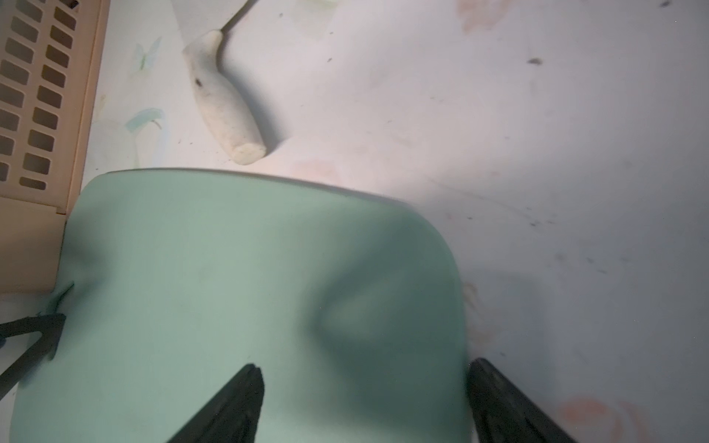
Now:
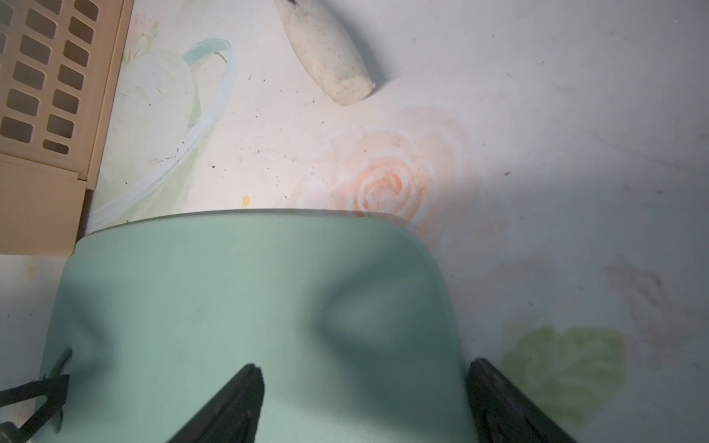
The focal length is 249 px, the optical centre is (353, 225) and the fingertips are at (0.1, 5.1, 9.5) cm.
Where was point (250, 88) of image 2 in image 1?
[180, 151]
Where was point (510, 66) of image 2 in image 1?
[369, 125]
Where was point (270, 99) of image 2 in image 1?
[195, 159]
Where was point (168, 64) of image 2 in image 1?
[112, 132]
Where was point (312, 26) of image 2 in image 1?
[212, 104]
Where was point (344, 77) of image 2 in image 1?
[237, 145]
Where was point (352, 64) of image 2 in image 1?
[244, 133]
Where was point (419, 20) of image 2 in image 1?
[304, 91]
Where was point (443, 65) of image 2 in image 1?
[322, 126]
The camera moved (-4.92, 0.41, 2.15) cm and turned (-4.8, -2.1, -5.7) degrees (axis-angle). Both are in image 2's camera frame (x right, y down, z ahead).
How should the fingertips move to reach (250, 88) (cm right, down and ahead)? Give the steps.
In image 1: (180, 151)
Lens distortion: small
Without the rotation = (180, 151) rotated by (4.8, 2.1, 5.7) degrees = (197, 113)
Shift in x = 197 - 250 = -53 px
Pixels from centre = 197 - 353 = -156 px
Depth = (focal length * move right - pixels from centre * move ahead) / shift = (249 * (-4.92) - (-156) * 2.15) / (-53) = (-1225.08 - (-335.4)) / (-53) = -889.68 / (-53) = 16.8 cm
Right of the camera: about -7.0 cm
Down from the camera: about -8.6 cm
Offset = (right, down, depth) - fingertips = (-7.0, -8.6, 16.8) - (0.1, 5.1, 9.5) = (-7.1, -13.7, 7.3) cm
Between the fingers? no
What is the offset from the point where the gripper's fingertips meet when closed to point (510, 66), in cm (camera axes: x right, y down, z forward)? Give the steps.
In image 1: (369, 125)
Lens distortion: small
Without the rotation = (369, 125) rotated by (4.8, 2.1, 5.7) degrees = (390, 102)
Shift in x = 390 - 510 = -120 px
Pixels from centre = 390 - 353 = 37 px
Depth = (focal length * move right - pixels from centre * move ahead) / shift = (249 * (-4.92) - 37 * 2.15) / (-120) = (-1225.08 - 79.55) / (-120) = -1304.63 / (-120) = 10.9 cm
Right of the camera: about 6.9 cm
Down from the camera: about -6.5 cm
Offset = (right, down, depth) - fingertips = (6.9, -6.5, 10.9) - (0.1, 5.1, 9.5) = (6.8, -11.6, 1.4) cm
Between the fingers? no
